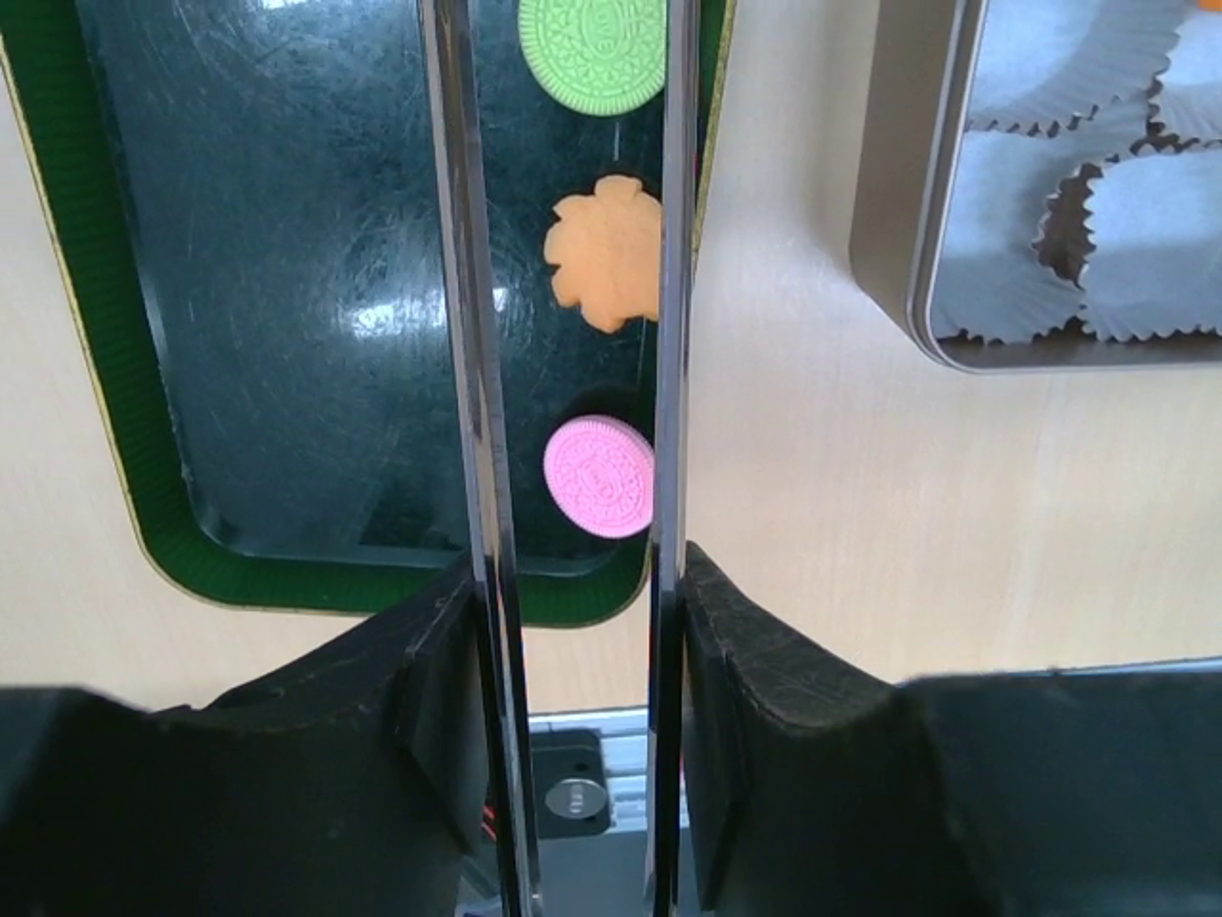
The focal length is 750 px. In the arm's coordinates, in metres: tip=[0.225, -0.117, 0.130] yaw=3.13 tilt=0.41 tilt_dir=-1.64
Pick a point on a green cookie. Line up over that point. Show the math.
Green cookie: pixel (602, 48)
Spot straight below the gripper: (590, 360)
Error right in the image ≈ 0.005 m
Error up in the image ≈ 0.090 m
Image right, in the arm's axes = (cos(yaw), sin(yaw)) = (cos(3.13), sin(3.13)) = (-1.000, 0.012)
Image up, in the arm's axes = (-sin(yaw), cos(yaw)) = (-0.012, -1.000)
Move = error right × image right + error up × image up = 0.005 × (-1.000, 0.012) + 0.090 × (-0.012, -1.000) = (-0.006, -0.090) m
New position = tip + move = (0.225, -0.117) + (-0.006, -0.090) = (0.219, -0.207) m
Length of the move = √((-0.006)² + (-0.090)²) = 0.090 m
Lined up before the move (within 0.02 m)? 0.090 ≥ 0.02, so no
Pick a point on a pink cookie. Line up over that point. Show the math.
Pink cookie: pixel (602, 474)
Spot straight below the gripper: (590, 360)
Error right in the image ≈ 0.003 m
Error up in the image ≈ -0.036 m
Image right, in the arm's axes = (cos(yaw), sin(yaw)) = (cos(3.13), sin(3.13)) = (-1.000, 0.012)
Image up, in the arm's axes = (-sin(yaw), cos(yaw)) = (-0.012, -1.000)
Move = error right × image right + error up × image up = 0.003 × (-1.000, 0.012) + (-0.036) × (-0.012, -1.000) = (-0.003, 0.036) m
New position = tip + move = (0.225, -0.117) + (-0.003, 0.036) = (0.222, -0.081) m
Length of the move = √((-0.003)² + 0.036²) = 0.036 m
Lined up before the move (within 0.02 m)? 0.036 ≥ 0.02, so no
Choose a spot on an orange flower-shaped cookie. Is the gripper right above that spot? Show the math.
Orange flower-shaped cookie: pixel (608, 249)
Spot straight below the gripper: (590, 360)
Error right in the image ≈ 0.006 m
Error up in the image ≈ 0.040 m
Image right, in the arm's axes = (cos(yaw), sin(yaw)) = (cos(3.13), sin(3.13)) = (-1.000, 0.012)
Image up, in the arm's axes = (-sin(yaw), cos(yaw)) = (-0.012, -1.000)
Move = error right × image right + error up × image up = 0.006 × (-1.000, 0.012) + 0.040 × (-0.012, -1.000) = (-0.006, -0.040) m
New position = tip + move = (0.225, -0.117) + (-0.006, -0.040) = (0.219, -0.157) m
Length of the move = √((-0.006)² + (-0.040)²) = 0.040 m
Lined up (within 0.02 m)? 0.040 ≥ 0.02, so no
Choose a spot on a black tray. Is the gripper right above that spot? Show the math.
Black tray: pixel (287, 287)
Spot straight below the gripper: (590, 360)
Error right in the image ≈ -0.096 m
Error up in the image ≈ 0.025 m
Image right, in the arm's axes = (cos(yaw), sin(yaw)) = (cos(3.13), sin(3.13)) = (-1.000, 0.012)
Image up, in the arm's axes = (-sin(yaw), cos(yaw)) = (-0.012, -1.000)
Move = error right × image right + error up × image up = -0.096 × (-1.000, 0.012) + 0.025 × (-0.012, -1.000) = (0.096, -0.026) m
New position = tip + move = (0.225, -0.117) + (0.096, -0.026) = (0.321, -0.143) m
Length of the move = √(0.096² + (-0.026)²) = 0.099 m
Lined up (within 0.02 m)? 0.099 ≥ 0.02, so no
